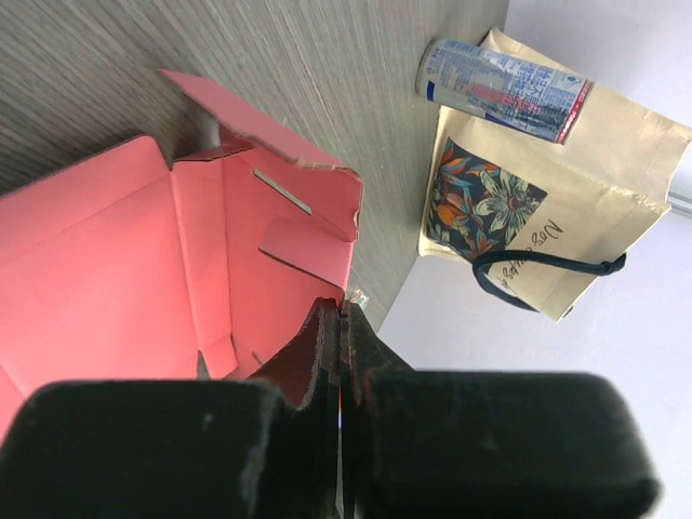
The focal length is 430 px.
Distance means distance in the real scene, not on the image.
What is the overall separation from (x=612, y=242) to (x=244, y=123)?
0.44 m

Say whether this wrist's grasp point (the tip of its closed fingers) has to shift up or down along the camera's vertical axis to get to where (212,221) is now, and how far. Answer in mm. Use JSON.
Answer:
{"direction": "up", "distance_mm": 37}

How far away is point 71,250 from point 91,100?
0.05m

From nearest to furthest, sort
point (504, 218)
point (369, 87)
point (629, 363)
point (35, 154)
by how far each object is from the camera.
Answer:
point (35, 154) → point (369, 87) → point (504, 218) → point (629, 363)

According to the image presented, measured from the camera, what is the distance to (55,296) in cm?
14.7

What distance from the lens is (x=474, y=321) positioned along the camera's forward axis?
772 millimetres

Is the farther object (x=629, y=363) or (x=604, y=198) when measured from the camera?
(x=629, y=363)

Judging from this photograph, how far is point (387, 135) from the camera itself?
1.202 feet

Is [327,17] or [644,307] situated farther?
[644,307]

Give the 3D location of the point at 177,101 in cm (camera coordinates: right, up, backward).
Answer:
(-6.2, 5.9, -15.5)

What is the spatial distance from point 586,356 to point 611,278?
14.8cm

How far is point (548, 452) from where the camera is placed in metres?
0.03

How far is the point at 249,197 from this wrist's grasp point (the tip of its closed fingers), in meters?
0.06

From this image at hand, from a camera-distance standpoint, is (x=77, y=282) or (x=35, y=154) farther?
(x=77, y=282)

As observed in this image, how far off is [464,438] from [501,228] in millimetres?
532

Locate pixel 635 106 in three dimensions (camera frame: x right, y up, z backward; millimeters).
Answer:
(334, 180, -487)

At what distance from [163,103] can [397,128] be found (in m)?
0.26

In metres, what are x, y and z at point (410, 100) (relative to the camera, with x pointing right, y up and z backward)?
(0.056, 0.144, -0.376)

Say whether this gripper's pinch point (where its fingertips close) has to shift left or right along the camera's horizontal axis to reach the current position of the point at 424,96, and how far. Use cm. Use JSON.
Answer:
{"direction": "right", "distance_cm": 7.2}

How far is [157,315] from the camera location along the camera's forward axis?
0.629 feet

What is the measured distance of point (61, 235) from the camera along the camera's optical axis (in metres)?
0.14

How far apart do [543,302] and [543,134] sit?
0.780ft

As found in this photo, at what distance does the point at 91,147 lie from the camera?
13.4 cm

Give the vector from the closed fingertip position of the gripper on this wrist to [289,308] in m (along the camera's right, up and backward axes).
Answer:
(-0.022, -0.002, -0.034)

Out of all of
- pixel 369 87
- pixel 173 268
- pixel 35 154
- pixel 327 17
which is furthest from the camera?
pixel 369 87

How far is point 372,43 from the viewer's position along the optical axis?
26.9 centimetres

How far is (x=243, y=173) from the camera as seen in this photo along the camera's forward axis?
17.1cm
